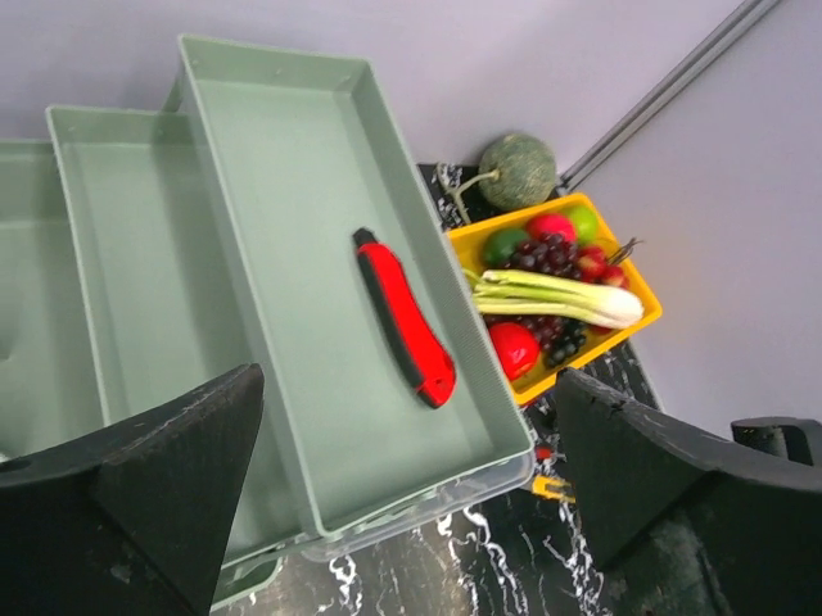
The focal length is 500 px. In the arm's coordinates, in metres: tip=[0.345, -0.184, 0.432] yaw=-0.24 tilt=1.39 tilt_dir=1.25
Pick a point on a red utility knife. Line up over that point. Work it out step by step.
Red utility knife: at (427, 365)
Where the gripper would land: (271, 486)
Gap right in the image ≈ 0.097 m
Gap up in the image ≈ 0.092 m
Image right, in the arm's axes = (cos(yaw), sin(yaw)) = (cos(-0.24), sin(-0.24)) = (0.971, -0.238)
Image up, in the arm's axes = (-sin(yaw), cos(yaw)) = (0.238, 0.971)
Move = gap right · image right + gap up · image up = 0.097 · (0.971, -0.238) + 0.092 · (0.238, 0.971) = (0.116, 0.066) m
New position = tip + move = (0.345, -0.184) + (0.116, 0.066) = (0.461, -0.118) m
Distance to move = √(0.116² + 0.066²) = 0.133 m
Already lined up (within 0.02 m)? 0.133 ≥ 0.02, so no
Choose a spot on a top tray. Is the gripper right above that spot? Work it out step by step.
Top tray: at (306, 163)
Where the gripper would land: (271, 486)
Gap right in the image ≈ -0.011 m (as if seen from straight overhead; perspective puts the point's pixel right of the landing spot)
Gap up in the image ≈ 0.265 m
Image right, in the arm's axes = (cos(yaw), sin(yaw)) = (cos(-0.24), sin(-0.24)) = (0.971, -0.238)
Image up, in the arm's axes = (-sin(yaw), cos(yaw)) = (0.238, 0.971)
Move = gap right · image right + gap up · image up = -0.011 · (0.971, -0.238) + 0.265 · (0.238, 0.971) = (0.052, 0.260) m
New position = tip + move = (0.345, -0.184) + (0.052, 0.260) = (0.397, 0.076) m
Distance to move = √(0.052² + 0.260²) = 0.265 m
Lined up (within 0.02 m)? 0.265 ≥ 0.02, so no
